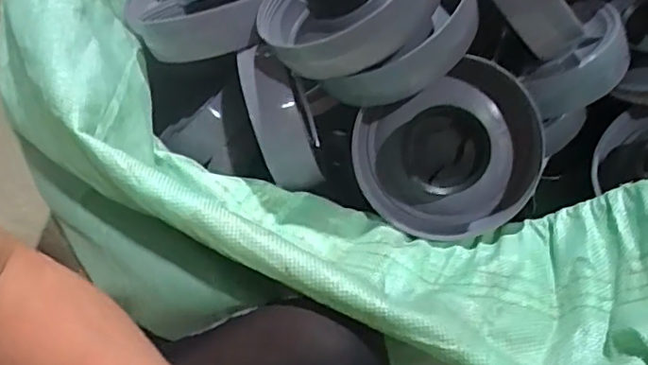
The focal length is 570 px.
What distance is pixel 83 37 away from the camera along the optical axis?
509 mm

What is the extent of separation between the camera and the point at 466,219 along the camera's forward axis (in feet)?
1.683

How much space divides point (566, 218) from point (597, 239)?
3.6 centimetres

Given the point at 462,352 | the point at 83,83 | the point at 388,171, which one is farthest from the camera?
the point at 388,171

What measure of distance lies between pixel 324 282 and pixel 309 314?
0.025 m

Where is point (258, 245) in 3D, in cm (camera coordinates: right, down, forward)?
(-4.4, 4.2, 38.4)

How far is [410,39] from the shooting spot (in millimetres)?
435

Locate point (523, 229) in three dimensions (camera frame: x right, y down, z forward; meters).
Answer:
(0.170, 0.040, 0.483)

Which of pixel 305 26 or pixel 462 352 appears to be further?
pixel 305 26

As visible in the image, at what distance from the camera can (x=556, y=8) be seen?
44.6cm

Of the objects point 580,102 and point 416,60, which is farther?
point 580,102

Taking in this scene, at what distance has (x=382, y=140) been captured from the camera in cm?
53.7

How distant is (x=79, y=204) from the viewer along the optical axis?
0.681 meters

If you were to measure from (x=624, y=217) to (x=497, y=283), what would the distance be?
10.6cm

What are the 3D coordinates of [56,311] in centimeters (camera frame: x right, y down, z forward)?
(-14.2, 6.8, 30.1)

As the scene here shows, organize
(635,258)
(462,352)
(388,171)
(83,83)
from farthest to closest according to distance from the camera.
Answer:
(388,171)
(83,83)
(635,258)
(462,352)

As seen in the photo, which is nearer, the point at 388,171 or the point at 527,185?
the point at 527,185

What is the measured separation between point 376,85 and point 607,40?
21.6 cm

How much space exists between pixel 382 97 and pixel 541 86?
15.7 centimetres

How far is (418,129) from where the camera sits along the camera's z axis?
0.495 meters

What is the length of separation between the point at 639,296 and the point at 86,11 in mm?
537

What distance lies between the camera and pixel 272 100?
523 millimetres

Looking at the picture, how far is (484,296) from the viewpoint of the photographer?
42.3cm
